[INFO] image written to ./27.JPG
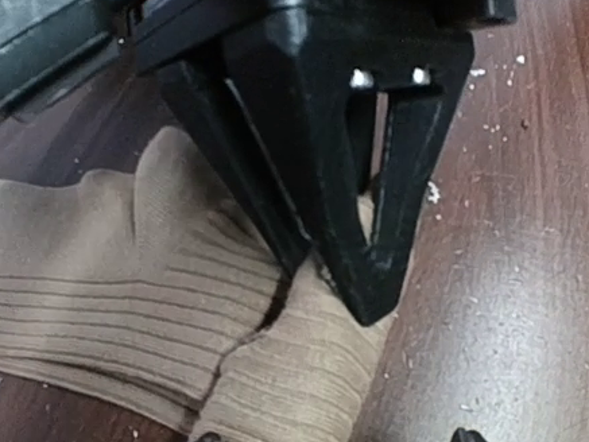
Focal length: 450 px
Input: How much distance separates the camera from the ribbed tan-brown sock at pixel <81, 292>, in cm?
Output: 14.0
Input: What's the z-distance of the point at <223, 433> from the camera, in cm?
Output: 9.5
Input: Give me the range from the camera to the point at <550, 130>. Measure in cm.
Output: 18.2
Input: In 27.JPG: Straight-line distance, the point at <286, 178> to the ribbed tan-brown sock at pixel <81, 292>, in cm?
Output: 9.0
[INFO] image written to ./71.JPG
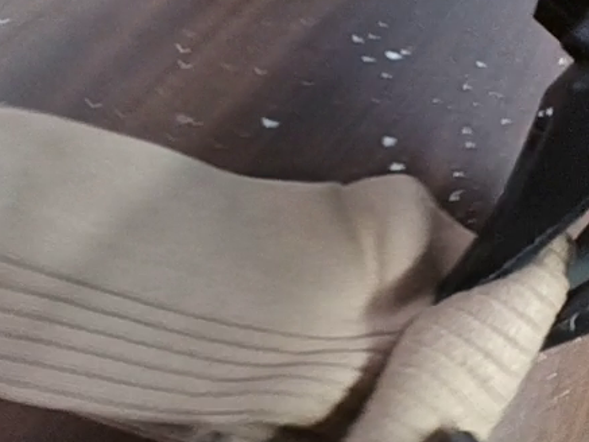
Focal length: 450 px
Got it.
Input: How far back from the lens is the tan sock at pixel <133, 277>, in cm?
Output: 11.3
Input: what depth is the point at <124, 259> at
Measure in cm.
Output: 11.4
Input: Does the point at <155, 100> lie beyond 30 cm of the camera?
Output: Nope
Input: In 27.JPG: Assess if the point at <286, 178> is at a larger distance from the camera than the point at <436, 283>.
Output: Nope
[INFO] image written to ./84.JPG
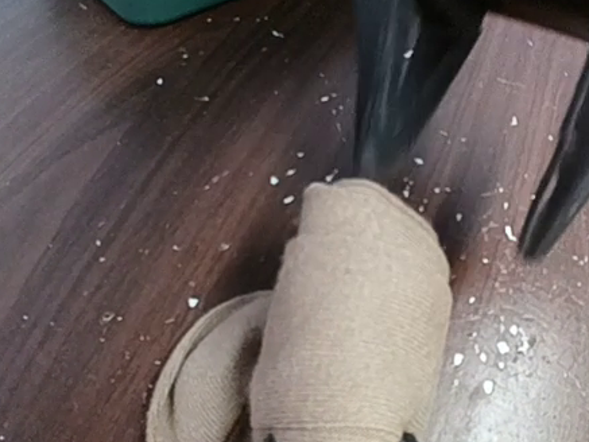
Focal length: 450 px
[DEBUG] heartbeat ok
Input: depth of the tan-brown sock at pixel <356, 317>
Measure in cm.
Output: 8.5
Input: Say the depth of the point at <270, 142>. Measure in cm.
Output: 17.6
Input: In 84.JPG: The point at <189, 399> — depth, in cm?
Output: 11.4
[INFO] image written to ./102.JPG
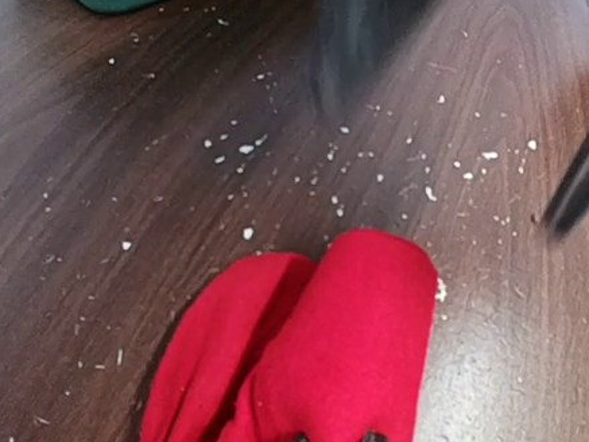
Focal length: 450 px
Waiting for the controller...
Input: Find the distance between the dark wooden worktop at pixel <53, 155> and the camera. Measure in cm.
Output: 16.4
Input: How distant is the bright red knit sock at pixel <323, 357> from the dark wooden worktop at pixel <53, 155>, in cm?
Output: 13.7
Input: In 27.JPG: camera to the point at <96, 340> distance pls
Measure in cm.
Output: 13.0
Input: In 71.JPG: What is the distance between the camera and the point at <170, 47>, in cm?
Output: 14.3
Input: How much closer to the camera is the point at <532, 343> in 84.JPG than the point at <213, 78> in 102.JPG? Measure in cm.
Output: 6.9
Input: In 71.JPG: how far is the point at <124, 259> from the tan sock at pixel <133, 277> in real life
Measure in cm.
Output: 0.5
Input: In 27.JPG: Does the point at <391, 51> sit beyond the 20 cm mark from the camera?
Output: Nope
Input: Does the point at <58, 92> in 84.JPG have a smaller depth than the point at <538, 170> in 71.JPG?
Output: Nope
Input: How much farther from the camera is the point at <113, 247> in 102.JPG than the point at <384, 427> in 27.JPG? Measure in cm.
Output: 2.4
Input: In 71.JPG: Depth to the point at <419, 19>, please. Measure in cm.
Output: 17.8
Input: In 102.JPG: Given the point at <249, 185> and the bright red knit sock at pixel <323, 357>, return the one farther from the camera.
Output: point at <249, 185>
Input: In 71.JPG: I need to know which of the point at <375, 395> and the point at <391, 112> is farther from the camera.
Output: point at <391, 112>
